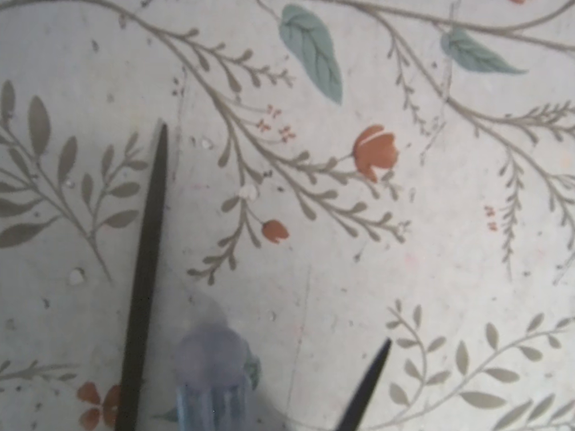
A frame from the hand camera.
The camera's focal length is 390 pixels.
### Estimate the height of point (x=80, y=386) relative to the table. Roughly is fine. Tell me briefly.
Its height is 0 mm.

